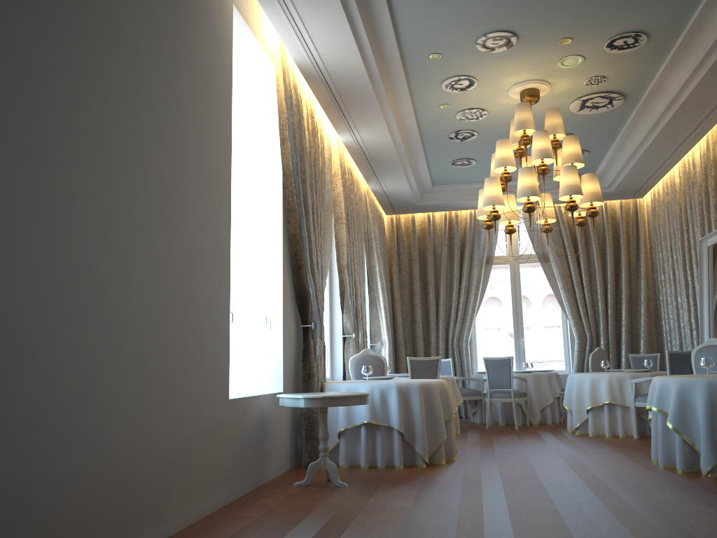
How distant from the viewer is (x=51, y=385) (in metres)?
2.78

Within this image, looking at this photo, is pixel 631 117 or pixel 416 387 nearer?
pixel 416 387

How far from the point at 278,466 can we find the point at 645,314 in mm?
8348

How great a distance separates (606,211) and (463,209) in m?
2.72

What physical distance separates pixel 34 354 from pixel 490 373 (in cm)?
793

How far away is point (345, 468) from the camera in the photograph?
6123 millimetres

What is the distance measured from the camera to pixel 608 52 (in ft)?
22.2

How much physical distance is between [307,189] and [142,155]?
309 cm

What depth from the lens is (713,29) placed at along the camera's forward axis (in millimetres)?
6167

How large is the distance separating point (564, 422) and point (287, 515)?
7349 mm

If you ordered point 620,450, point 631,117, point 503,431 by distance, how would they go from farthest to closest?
point 503,431, point 631,117, point 620,450

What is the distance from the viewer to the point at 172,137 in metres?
4.05

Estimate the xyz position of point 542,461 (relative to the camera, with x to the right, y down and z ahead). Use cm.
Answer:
(187, 196, 633)

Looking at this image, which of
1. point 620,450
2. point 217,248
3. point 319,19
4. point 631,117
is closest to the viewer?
point 217,248

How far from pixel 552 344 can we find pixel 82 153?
17.1m

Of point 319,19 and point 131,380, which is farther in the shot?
point 319,19

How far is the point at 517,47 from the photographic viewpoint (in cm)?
664

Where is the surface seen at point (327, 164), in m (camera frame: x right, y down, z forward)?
(-0.41, -1.37, 8.14)

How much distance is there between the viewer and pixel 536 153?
6.95 m

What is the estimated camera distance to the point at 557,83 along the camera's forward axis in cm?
751

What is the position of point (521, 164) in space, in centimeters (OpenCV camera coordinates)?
(202, -129, 771)

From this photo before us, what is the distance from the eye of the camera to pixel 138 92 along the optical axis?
3.65 metres

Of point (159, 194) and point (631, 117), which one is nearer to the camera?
point (159, 194)
